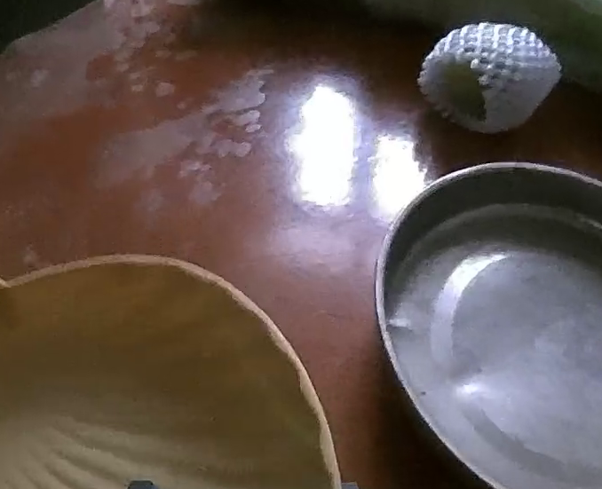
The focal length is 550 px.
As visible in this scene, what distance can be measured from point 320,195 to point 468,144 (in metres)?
0.081

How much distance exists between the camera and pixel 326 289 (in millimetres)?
183

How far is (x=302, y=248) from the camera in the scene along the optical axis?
0.197 meters

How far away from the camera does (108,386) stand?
14.4cm

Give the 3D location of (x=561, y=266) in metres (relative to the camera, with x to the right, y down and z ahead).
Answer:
(0.098, 0.004, 0.189)

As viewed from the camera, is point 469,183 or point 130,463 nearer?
point 130,463

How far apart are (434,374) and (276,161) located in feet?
0.382

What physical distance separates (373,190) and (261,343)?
0.354 feet

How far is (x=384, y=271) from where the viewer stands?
0.158 m

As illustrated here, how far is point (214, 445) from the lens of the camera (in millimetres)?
129

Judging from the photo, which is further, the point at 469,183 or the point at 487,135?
the point at 487,135

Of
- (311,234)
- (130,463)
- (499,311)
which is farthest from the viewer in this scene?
(311,234)

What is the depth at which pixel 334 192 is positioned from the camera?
0.219 m

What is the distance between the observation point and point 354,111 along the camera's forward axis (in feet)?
0.865

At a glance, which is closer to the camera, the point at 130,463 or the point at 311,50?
the point at 130,463

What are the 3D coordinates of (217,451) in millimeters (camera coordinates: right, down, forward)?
(-21, 51, 127)

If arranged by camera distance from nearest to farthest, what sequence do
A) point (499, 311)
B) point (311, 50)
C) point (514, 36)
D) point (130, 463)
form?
point (130, 463), point (499, 311), point (514, 36), point (311, 50)

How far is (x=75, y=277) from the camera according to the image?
0.497 ft

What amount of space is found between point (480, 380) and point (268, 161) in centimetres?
12.7

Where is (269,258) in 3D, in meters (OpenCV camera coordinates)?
(-0.011, 0.005, 0.193)

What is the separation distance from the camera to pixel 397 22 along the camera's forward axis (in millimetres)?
330

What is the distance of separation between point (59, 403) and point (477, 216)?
0.155 m

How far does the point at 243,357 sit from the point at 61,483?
6.1cm
